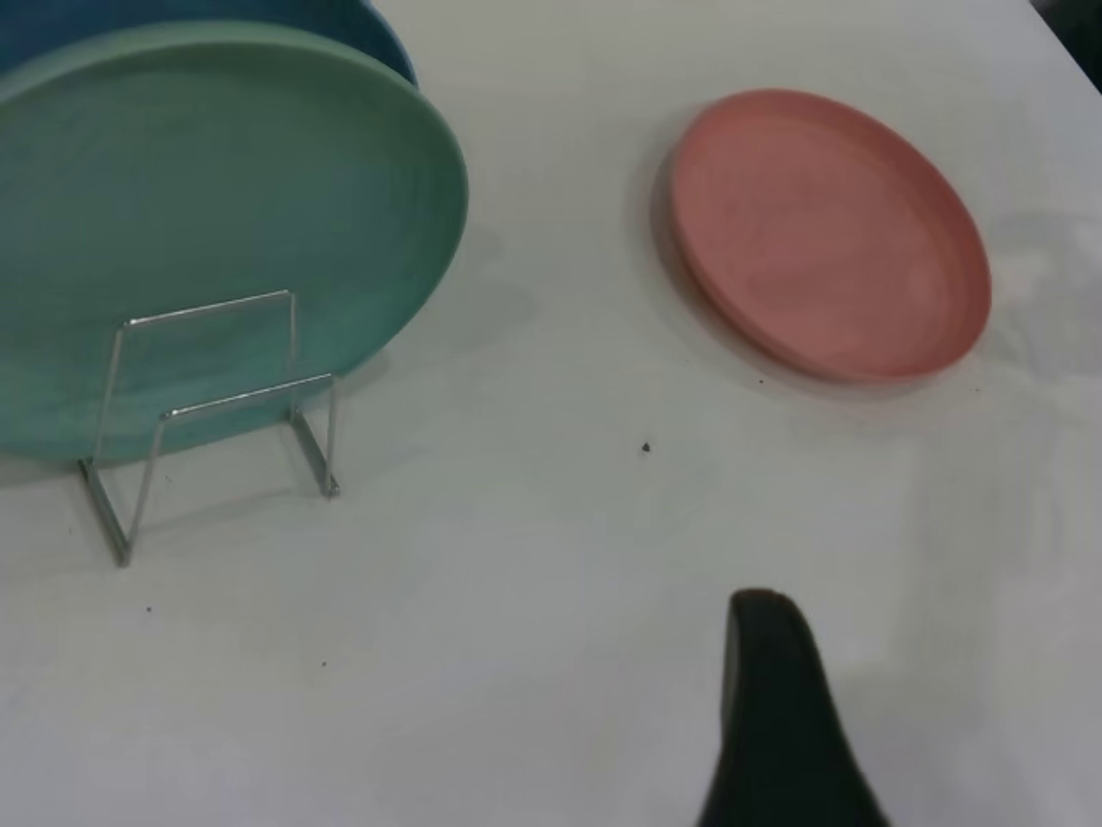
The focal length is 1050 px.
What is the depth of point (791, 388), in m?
0.551
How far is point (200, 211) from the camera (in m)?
0.354
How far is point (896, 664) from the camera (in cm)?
48.8
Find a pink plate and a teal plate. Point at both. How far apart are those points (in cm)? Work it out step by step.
Pink plate: at (829, 240), depth ~ 60.9 cm
Teal plate: at (190, 164), depth ~ 33.6 cm
Difference in the image plane ~ 27.2 cm
Depth difference = 60.9 - 33.6 = 27.3 cm
Straight-line distance = sqrt(difference in the image plane**2 + depth difference**2) = sqrt(27.2**2 + 27.3**2) = 38.5 cm
